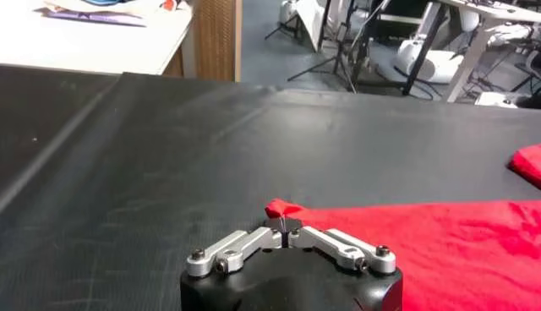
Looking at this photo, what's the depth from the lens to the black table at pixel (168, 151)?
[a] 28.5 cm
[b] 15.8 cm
[a] 28.5 cm
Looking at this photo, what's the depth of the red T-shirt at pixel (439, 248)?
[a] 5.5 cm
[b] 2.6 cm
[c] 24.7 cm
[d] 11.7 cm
[c] 24.7 cm
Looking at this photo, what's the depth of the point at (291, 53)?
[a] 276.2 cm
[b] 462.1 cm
[a] 276.2 cm
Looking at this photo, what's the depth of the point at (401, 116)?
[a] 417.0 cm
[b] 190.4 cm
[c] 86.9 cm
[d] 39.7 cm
[d] 39.7 cm
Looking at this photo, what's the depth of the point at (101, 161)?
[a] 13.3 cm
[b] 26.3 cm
[b] 26.3 cm
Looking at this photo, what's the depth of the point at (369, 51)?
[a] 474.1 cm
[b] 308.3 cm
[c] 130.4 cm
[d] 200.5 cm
[b] 308.3 cm
